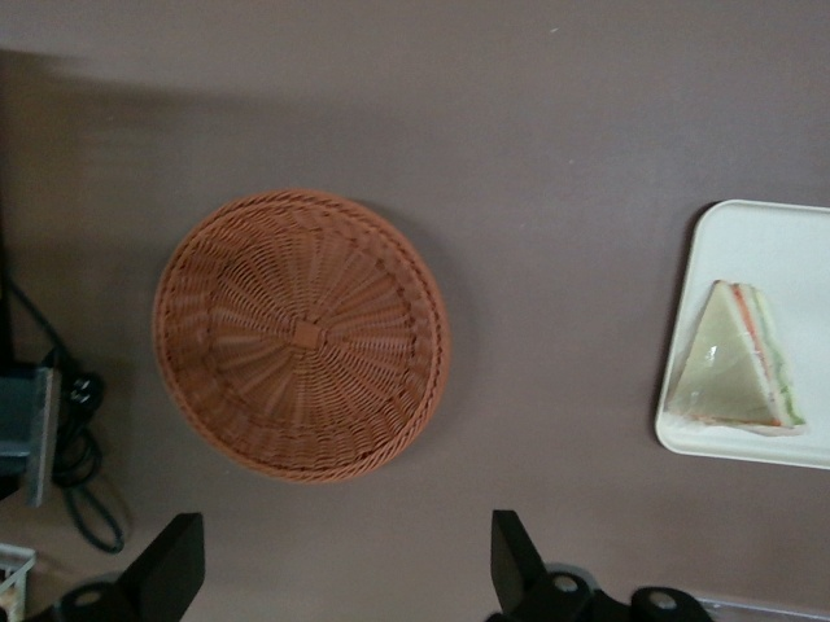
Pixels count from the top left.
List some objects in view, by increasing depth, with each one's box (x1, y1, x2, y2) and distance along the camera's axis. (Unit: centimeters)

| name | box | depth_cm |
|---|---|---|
| white rectangular tray | [656, 200, 830, 469] | 49.2 |
| brown wicker basket | [154, 189, 450, 482] | 52.3 |

